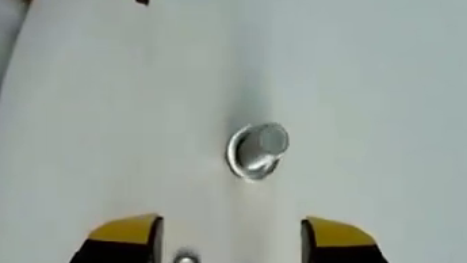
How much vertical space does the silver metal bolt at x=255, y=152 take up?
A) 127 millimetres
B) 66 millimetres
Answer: B
